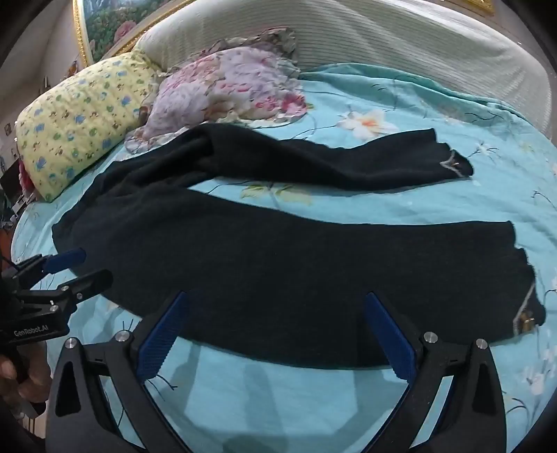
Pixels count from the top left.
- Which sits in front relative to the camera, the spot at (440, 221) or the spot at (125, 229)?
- The spot at (440, 221).
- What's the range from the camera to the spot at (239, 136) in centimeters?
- 23.4 cm.
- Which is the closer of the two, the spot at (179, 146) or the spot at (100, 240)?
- The spot at (100, 240).
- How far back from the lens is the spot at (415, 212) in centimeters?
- 18.6 cm.
